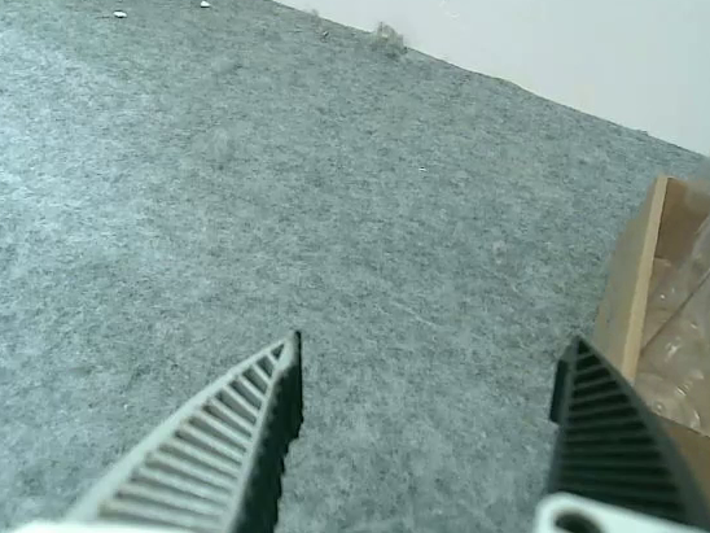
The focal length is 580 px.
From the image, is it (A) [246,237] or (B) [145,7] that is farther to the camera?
(B) [145,7]

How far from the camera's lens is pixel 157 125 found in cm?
39.1

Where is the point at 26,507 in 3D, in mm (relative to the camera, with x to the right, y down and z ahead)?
(-127, 93, 230)

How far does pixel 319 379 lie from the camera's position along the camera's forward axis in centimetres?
28.2

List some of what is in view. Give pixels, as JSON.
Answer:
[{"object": "box", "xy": [634, 275]}]

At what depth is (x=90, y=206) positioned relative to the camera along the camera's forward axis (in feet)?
1.10

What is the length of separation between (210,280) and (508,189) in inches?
8.59

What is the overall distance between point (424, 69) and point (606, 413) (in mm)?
432

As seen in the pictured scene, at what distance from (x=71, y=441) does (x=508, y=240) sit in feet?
0.88

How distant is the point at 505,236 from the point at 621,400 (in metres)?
0.28

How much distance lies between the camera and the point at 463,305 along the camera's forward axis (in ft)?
1.09

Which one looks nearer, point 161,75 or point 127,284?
point 127,284

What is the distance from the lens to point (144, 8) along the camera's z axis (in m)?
0.49

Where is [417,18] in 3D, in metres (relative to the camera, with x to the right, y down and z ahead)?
(0.058, -0.227, 0.533)

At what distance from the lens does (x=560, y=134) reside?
461mm

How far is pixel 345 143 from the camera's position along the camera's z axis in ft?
1.34

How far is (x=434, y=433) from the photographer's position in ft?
0.90
